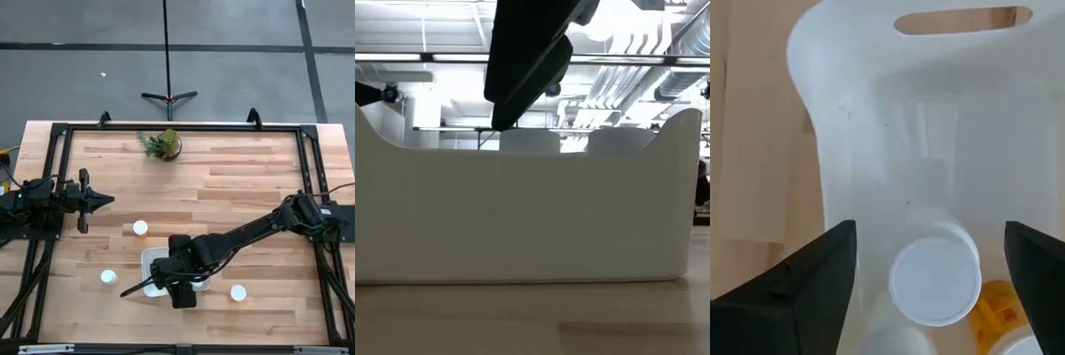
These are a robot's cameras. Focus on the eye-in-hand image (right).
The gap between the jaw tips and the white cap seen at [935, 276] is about 19 millimetres.
